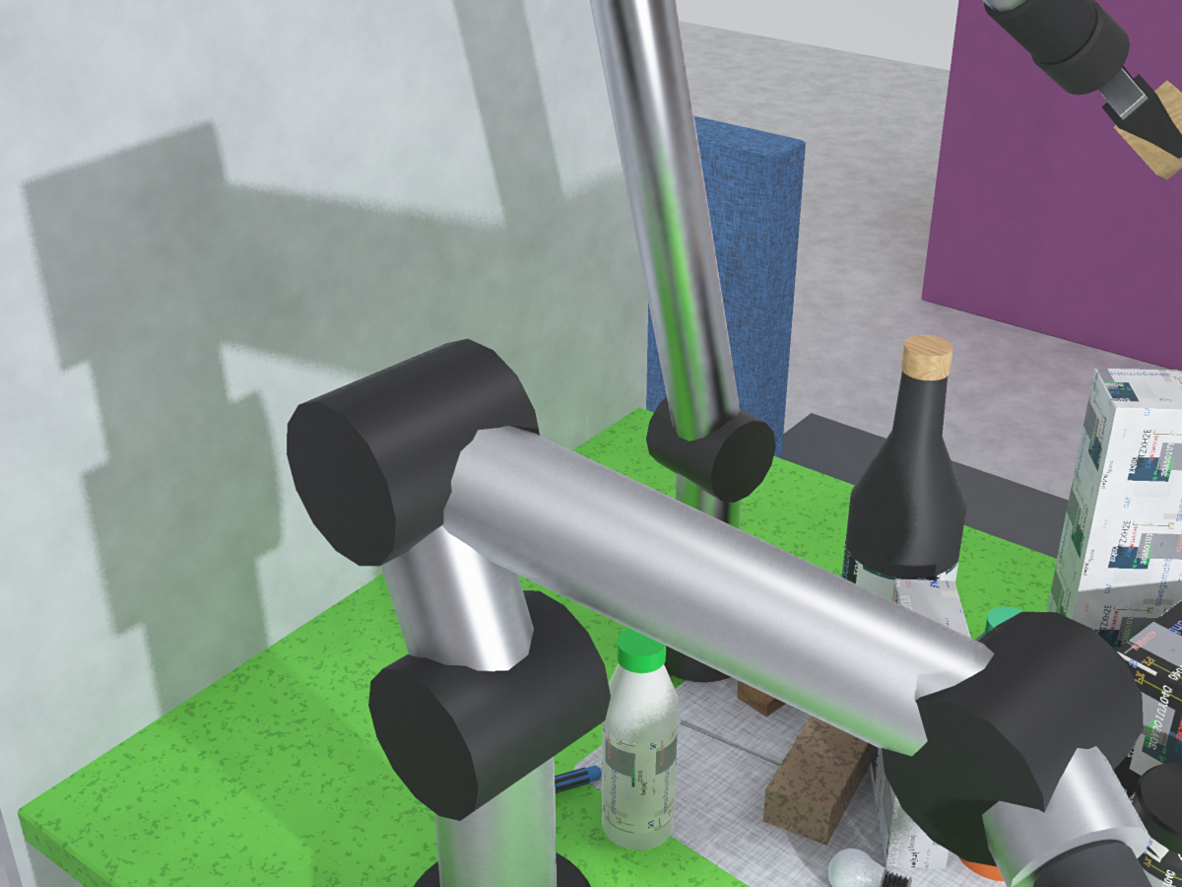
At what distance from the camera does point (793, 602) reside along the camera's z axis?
0.678 m

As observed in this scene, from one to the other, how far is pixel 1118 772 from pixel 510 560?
44.9cm

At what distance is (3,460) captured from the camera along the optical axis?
2.853 ft

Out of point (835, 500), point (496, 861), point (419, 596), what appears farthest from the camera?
point (835, 500)

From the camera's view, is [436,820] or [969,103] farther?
[969,103]

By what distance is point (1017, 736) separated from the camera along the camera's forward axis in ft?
2.097

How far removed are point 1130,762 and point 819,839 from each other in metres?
0.201

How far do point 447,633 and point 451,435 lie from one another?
0.340 ft

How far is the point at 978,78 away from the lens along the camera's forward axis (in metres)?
3.314

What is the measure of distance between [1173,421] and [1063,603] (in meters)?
0.164

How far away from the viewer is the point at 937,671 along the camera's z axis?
0.671 m

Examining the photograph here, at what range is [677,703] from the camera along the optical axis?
0.893 meters

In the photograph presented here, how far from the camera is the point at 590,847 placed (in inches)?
36.75

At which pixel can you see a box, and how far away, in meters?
(817, 781), 0.942 meters

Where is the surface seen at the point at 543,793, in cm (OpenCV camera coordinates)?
(-2.6, 19.0, 77.5)

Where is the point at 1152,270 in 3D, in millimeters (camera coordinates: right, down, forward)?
(1275, -392, 3242)

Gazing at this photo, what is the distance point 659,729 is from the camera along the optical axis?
883mm

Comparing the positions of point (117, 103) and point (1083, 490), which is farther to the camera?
point (1083, 490)
